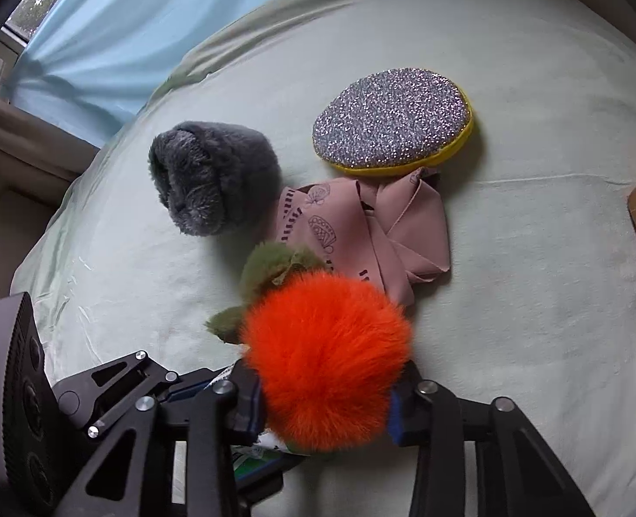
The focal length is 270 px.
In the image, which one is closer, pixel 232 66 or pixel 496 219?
pixel 496 219

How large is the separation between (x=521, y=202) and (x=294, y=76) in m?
0.22

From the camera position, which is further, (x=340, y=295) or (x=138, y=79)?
(x=138, y=79)

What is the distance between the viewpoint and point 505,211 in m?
0.10

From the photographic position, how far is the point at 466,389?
8.4 cm

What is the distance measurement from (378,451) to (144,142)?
504mm

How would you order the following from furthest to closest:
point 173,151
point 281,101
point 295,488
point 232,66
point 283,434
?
point 232,66
point 281,101
point 173,151
point 295,488
point 283,434

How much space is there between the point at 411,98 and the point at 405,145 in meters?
0.04

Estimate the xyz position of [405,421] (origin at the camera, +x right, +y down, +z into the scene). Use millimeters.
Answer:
(25, 47, 63)

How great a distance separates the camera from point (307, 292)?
89 mm

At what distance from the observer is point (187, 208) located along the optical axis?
13.2cm

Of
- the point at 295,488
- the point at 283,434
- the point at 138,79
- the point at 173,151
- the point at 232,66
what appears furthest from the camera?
the point at 138,79

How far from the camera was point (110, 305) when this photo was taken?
0.747ft

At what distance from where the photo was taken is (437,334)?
97 mm

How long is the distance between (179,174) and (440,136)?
135 mm

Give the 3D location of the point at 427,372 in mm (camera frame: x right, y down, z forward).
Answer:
(44, 45, 93)

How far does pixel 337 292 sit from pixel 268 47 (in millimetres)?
347

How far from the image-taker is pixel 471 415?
62 millimetres

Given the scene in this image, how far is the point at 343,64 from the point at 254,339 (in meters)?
0.22

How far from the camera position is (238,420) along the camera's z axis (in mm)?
65

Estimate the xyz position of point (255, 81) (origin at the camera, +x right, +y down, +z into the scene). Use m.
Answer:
(-0.069, -0.196, 0.240)

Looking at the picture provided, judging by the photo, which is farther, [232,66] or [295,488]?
[232,66]

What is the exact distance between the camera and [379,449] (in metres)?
0.09
